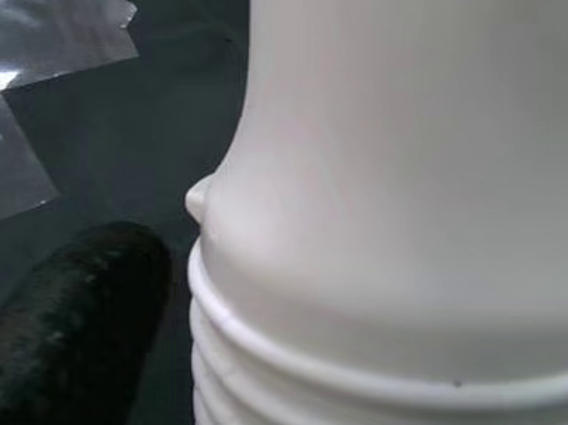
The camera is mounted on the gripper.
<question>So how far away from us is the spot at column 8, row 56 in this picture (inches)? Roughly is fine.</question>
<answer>7 in</answer>
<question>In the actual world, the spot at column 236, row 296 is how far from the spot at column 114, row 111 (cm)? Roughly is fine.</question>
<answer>13 cm</answer>
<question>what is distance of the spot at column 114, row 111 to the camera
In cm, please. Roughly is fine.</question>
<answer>18 cm</answer>
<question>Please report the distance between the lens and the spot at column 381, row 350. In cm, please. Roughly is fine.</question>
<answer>6 cm</answer>
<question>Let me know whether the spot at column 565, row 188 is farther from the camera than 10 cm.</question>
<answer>no</answer>
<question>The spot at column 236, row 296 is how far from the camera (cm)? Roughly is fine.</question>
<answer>6 cm</answer>
